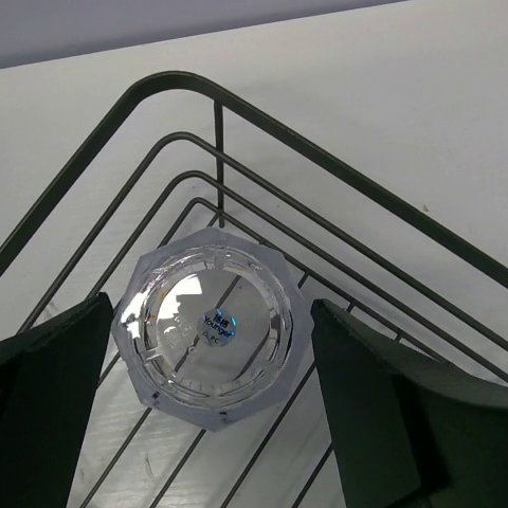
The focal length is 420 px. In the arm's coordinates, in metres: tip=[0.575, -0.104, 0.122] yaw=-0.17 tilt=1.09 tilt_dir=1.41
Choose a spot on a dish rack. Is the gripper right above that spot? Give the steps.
Dish rack: pixel (162, 82)
Where the gripper would land: (209, 305)
Gap right in the picture ≈ -0.019 m
Gap up in the picture ≈ 0.080 m
Picture right, in the arm's axes = (cos(yaw), sin(yaw)) = (cos(-0.17), sin(-0.17)) = (0.986, -0.169)
Picture up, in the arm's axes = (-sin(yaw), cos(yaw)) = (0.169, 0.986)
Move = gap right × picture right + gap up × picture up = -0.019 × (0.986, -0.169) + 0.080 × (0.169, 0.986) = (-0.005, 0.082) m
Goal = tip + move = (0.575, -0.104) + (-0.005, 0.082) = (0.570, -0.022) m
Length of the move = √((-0.005)² + 0.082²) = 0.082 m
Lined up (within 0.02 m)? 0.082 ≥ 0.02, so no
